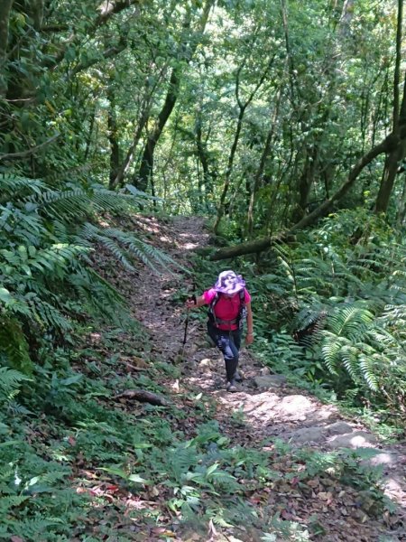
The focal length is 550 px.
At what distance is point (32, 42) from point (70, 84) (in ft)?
8.48

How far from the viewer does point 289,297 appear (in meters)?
10.0

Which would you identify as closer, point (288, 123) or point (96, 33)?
point (96, 33)

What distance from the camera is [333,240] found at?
1155cm

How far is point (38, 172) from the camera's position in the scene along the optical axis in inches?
230

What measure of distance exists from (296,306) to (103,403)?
5.31 m

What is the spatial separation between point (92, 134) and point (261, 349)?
31.7 feet

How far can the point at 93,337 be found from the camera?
674 cm

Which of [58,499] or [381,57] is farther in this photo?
[381,57]

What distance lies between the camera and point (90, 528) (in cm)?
318

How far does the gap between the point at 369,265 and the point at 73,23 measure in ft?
23.0

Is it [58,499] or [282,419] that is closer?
[58,499]

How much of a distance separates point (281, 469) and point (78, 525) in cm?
220

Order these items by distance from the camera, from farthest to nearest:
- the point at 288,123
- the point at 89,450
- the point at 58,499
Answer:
the point at 288,123 → the point at 89,450 → the point at 58,499

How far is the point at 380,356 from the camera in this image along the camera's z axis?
24.3 feet

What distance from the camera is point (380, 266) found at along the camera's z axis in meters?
10.5

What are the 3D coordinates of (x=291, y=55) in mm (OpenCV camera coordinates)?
(2005, -4854, 12414)

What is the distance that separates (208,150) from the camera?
26438 mm

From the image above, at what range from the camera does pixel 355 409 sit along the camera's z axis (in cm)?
680

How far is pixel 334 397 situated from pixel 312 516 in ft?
10.2

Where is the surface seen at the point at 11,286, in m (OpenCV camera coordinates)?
(-1.42, 0.12, 4.06)

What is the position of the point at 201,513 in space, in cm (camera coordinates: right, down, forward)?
(-1, 163, 370)

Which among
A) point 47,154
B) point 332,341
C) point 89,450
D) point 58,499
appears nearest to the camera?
point 58,499
